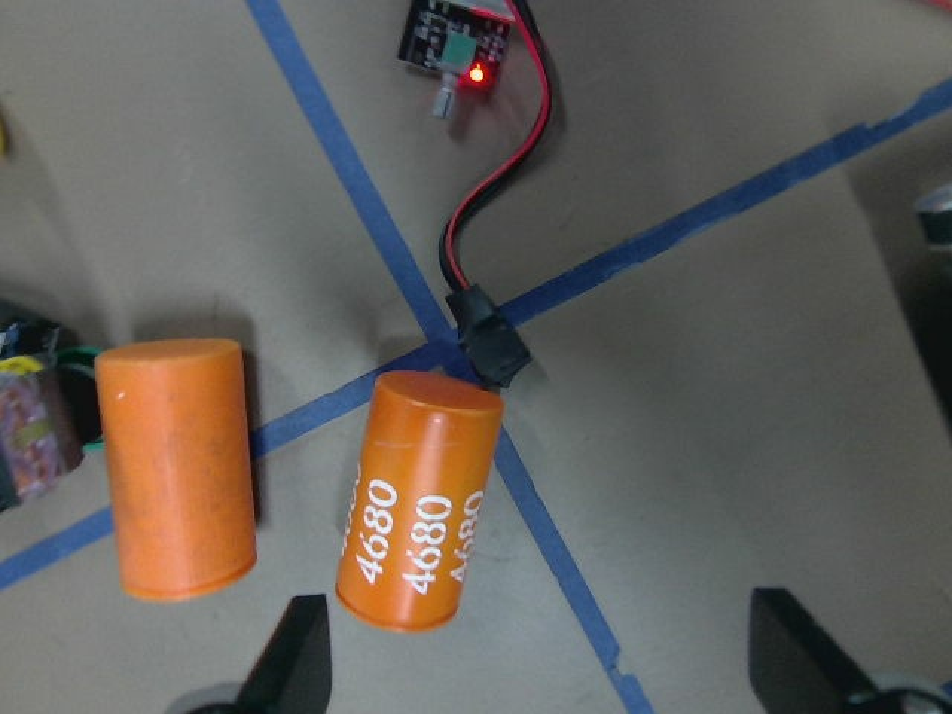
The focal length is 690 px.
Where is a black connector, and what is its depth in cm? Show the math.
Pixel: (494, 348)
Opposite edges: (457, 291), (512, 378)
Size in pixels = √((512 − 457)² + (378 − 291)²) = 103 px
Actual size ≈ 3.7 cm
Depth = focal length × actual size / size in pixels = 690 × 3.7 / 103 = 24.8 cm
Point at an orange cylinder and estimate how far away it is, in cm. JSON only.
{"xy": [170, 393], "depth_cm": 22.2}
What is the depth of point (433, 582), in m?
0.225
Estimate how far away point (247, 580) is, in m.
0.275
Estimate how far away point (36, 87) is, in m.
0.238
